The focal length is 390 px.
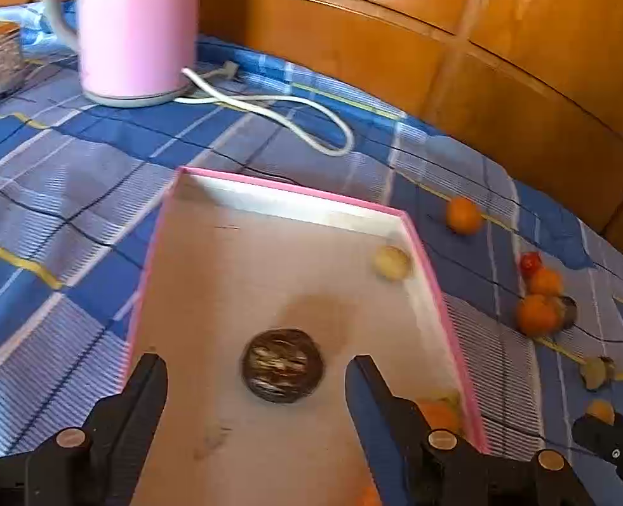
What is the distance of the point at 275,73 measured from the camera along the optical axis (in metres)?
0.517

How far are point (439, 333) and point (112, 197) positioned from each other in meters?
0.259

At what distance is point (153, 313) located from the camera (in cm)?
19.8

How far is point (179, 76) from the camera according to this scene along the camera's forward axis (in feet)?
1.314

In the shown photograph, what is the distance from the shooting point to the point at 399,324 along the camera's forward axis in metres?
0.265

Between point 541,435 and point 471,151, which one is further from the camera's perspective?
point 471,151

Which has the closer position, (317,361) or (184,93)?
(317,361)

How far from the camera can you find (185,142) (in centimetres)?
35.3

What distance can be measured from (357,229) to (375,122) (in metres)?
0.273

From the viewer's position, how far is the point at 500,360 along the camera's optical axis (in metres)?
0.275

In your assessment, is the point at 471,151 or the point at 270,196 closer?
the point at 270,196

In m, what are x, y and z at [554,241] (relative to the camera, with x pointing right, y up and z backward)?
(0.325, 0.016, -0.446)

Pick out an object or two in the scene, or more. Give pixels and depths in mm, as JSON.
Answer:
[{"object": "dark round fruit", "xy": [282, 364], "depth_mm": 189}]

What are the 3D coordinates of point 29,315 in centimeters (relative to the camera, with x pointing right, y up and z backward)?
(-16.0, -3.6, -17.9)

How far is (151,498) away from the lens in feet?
0.456

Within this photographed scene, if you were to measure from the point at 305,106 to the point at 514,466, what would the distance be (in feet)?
1.568

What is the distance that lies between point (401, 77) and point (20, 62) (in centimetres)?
52.2

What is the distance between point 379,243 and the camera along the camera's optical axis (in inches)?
12.53
